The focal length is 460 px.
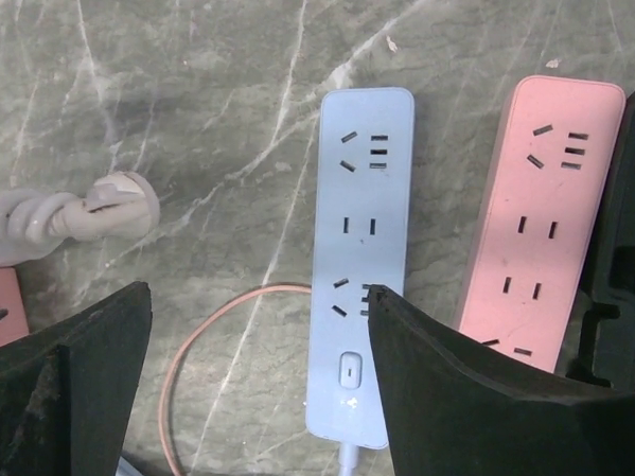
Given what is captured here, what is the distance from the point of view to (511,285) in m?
0.217

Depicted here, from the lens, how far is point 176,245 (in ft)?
0.887

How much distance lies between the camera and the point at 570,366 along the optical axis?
237 mm

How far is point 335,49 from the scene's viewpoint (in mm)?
245

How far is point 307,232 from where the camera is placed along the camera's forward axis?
0.844 feet

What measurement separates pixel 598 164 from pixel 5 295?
32.9 centimetres

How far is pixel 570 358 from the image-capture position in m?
0.238

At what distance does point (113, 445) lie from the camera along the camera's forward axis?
0.113 metres

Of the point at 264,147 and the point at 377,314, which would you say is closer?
the point at 377,314

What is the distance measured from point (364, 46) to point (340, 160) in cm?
6.8

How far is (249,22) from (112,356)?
204mm

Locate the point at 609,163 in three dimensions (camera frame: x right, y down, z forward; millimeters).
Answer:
(124, -32, 207)

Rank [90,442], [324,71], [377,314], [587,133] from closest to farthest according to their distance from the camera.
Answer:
[90,442], [377,314], [587,133], [324,71]

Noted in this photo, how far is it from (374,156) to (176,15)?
0.476 feet

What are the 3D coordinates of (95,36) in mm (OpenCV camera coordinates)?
(-134, -122, 265)

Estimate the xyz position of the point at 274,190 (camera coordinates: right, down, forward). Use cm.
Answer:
(-2.5, -2.7, 25.8)

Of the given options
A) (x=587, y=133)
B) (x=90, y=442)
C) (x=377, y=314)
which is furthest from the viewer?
(x=587, y=133)

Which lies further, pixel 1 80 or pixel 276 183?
pixel 1 80

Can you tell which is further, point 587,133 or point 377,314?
point 587,133

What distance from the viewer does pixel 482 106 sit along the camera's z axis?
237 millimetres

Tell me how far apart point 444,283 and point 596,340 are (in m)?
0.070

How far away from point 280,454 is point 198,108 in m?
0.209

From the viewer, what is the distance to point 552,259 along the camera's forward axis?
0.213 meters
